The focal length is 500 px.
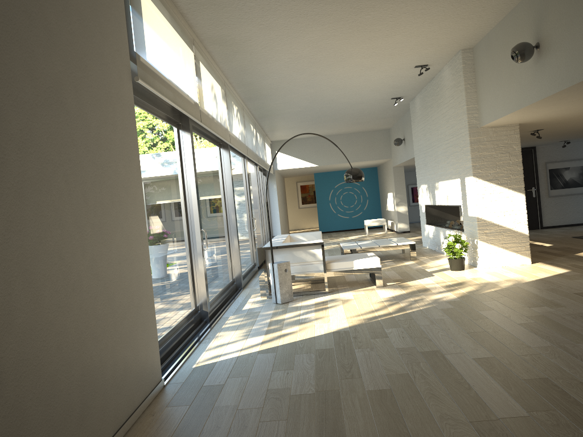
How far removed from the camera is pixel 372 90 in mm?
9066

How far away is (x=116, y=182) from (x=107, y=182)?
0.13m

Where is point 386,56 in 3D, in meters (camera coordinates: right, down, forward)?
(1.30, -2.14, 6.94)

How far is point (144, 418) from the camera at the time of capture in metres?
2.89

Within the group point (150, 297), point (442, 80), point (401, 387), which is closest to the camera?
point (401, 387)

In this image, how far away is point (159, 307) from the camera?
165 inches

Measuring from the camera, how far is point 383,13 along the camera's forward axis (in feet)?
17.5

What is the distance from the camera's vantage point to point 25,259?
1957 millimetres

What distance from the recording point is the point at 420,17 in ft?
18.2

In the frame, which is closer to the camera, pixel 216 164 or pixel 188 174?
pixel 188 174

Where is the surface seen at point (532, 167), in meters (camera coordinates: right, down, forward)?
(5.68, -1.05, 11.88)

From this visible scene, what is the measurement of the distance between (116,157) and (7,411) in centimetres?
158

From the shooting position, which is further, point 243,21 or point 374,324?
point 243,21

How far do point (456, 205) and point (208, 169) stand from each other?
13.2 feet

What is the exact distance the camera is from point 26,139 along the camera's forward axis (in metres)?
2.04

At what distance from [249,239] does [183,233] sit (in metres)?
3.61

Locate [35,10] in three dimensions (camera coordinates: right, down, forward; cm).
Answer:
(-112, -88, 221)

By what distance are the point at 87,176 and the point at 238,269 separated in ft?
15.6

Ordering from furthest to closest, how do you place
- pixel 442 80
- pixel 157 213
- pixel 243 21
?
pixel 442 80, pixel 243 21, pixel 157 213

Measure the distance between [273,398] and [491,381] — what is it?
4.20 feet

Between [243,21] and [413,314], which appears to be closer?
[413,314]

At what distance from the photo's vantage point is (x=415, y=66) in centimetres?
763

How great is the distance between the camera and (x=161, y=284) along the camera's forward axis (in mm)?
4302
